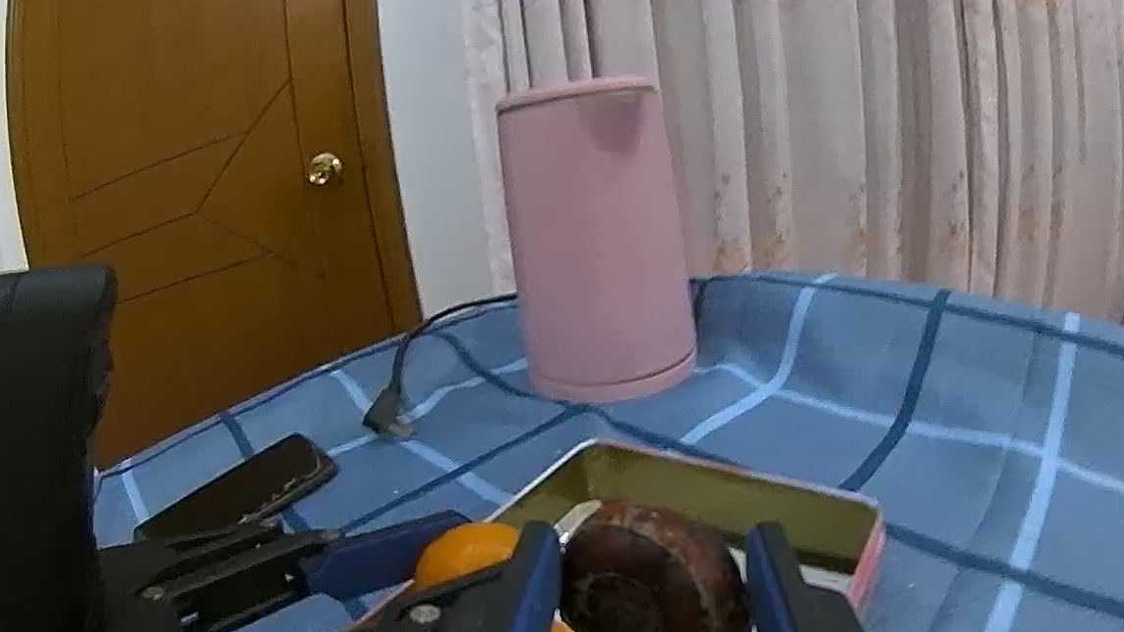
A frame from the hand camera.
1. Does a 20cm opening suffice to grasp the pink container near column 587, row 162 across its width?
Yes.
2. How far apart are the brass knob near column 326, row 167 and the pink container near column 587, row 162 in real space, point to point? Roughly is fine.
81cm.
